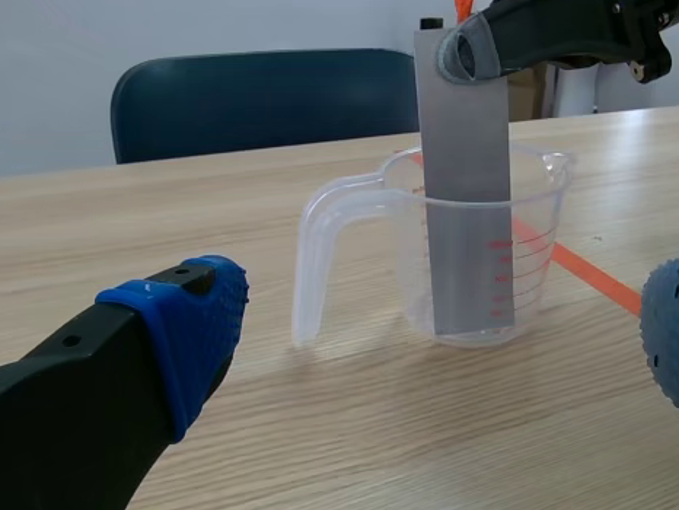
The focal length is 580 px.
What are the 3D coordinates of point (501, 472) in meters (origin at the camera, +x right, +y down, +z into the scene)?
(0.064, 0.085, 0.215)

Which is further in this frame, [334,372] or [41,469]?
[334,372]

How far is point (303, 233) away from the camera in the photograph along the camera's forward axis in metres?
0.277

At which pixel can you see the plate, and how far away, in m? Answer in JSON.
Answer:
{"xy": [466, 181], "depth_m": 0.273}

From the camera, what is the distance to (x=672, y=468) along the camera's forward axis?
21.0 centimetres

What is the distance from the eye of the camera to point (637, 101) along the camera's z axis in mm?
2210

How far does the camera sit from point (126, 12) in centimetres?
137.9

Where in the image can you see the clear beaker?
[401,252]

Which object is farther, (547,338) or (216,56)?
(216,56)

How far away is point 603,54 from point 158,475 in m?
0.254

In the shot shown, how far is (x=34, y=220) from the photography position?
476 millimetres

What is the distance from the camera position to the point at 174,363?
0.325 ft

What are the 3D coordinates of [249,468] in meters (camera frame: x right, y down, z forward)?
(-0.035, 0.084, 0.225)

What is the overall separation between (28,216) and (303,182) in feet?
0.742

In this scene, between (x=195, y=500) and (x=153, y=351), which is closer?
(x=153, y=351)

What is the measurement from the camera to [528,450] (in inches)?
8.80

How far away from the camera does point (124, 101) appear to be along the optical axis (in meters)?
0.710

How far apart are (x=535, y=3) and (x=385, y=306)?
174mm

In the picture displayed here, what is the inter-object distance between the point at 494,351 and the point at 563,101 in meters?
2.136
